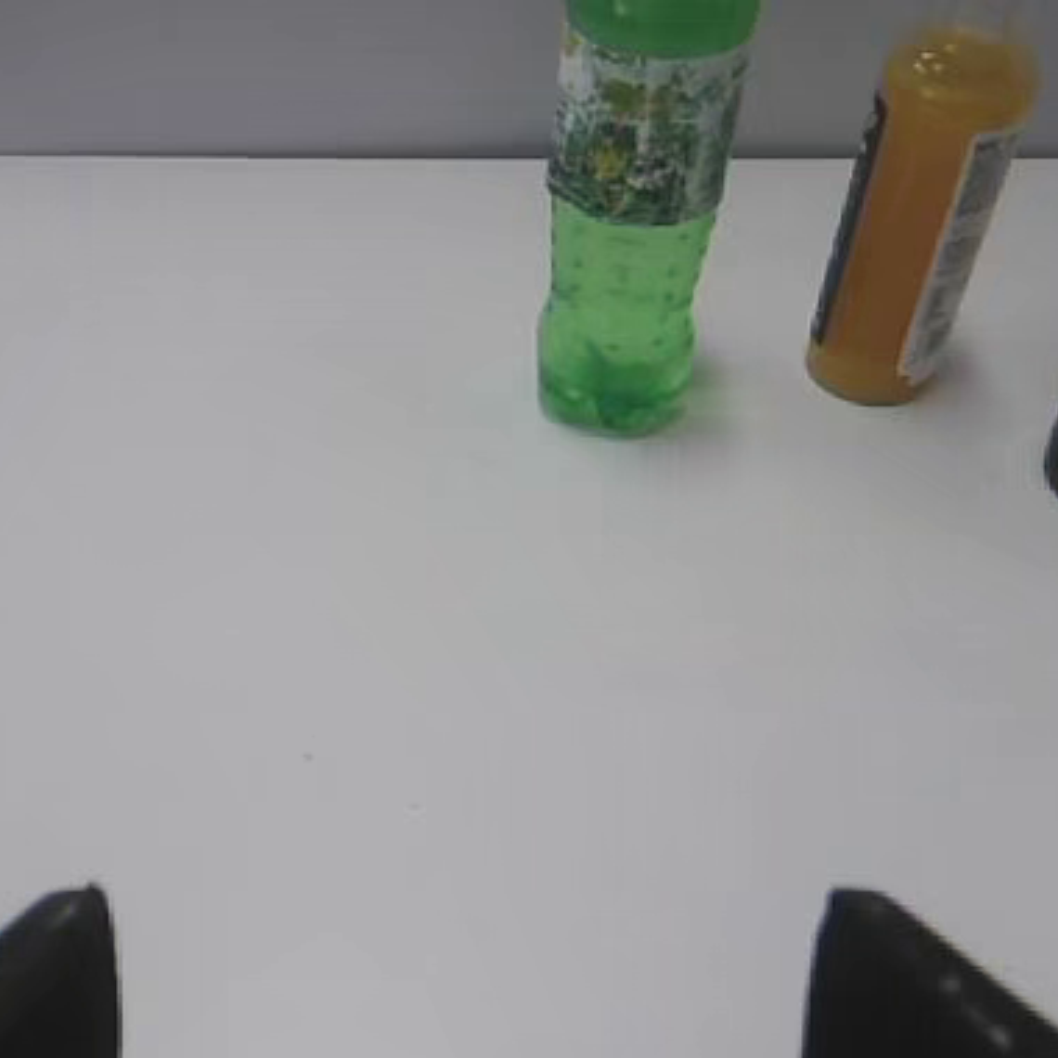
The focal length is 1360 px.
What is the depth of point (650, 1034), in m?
0.363
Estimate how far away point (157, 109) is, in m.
0.663
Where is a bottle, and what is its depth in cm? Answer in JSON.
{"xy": [652, 68], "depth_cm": 43.1}
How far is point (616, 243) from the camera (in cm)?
47.9
